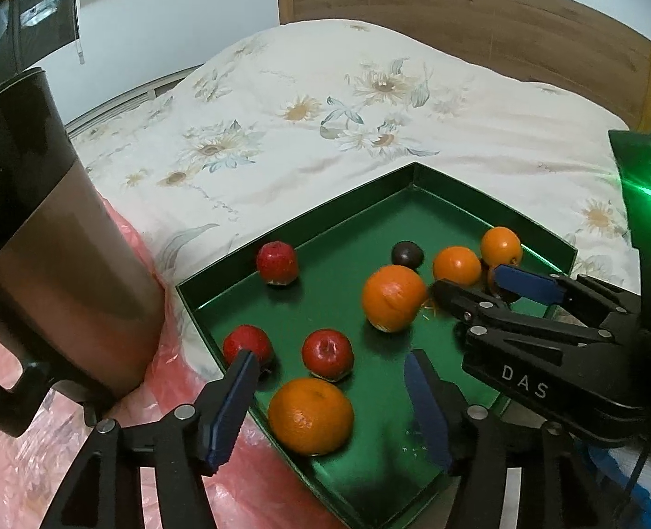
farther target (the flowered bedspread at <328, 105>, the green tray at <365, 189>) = flowered bedspread
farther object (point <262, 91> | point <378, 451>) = point <262, 91>
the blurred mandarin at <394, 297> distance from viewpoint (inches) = 6.6
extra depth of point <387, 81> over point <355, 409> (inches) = 14.0
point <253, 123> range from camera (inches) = 20.0
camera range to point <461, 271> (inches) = 7.3
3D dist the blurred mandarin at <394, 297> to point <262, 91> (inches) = 24.1
